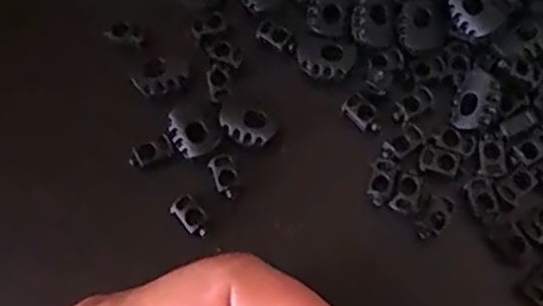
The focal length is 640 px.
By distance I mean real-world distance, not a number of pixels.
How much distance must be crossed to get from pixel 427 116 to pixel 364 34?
1.48 inches

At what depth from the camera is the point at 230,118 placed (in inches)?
8.91

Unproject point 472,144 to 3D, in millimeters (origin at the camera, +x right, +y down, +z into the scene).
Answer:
(70, -3, 218)

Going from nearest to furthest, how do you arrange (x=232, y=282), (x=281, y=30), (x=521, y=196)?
(x=232, y=282) < (x=521, y=196) < (x=281, y=30)

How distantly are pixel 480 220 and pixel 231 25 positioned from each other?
0.372 ft

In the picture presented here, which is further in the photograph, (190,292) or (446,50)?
(446,50)

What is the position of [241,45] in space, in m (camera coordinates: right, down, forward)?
(-0.011, -0.040, 0.235)

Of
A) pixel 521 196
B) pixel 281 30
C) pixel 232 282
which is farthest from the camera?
pixel 281 30

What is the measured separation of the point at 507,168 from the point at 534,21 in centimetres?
5.6

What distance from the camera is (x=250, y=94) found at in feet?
0.754

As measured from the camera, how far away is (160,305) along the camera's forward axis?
154mm

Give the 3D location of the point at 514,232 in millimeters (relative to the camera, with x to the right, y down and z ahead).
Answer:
(81, 27, 209)

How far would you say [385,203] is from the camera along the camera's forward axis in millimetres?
218

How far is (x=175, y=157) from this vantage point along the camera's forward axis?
0.229 metres

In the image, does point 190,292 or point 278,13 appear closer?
point 190,292

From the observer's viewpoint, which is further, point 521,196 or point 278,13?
point 278,13

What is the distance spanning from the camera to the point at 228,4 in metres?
0.240

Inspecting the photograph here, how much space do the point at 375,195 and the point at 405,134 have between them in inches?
0.95

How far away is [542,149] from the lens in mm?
216

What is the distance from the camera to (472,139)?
21.9 centimetres

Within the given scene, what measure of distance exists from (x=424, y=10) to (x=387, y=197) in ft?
0.232

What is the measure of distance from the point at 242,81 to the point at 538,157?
107 millimetres

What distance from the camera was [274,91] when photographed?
230 millimetres
